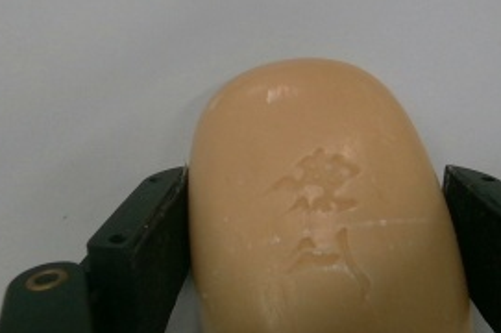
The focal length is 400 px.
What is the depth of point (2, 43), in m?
0.126
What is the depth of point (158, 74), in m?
0.121
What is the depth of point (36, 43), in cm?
12.6
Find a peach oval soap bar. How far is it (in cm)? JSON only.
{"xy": [326, 258], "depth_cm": 6.7}
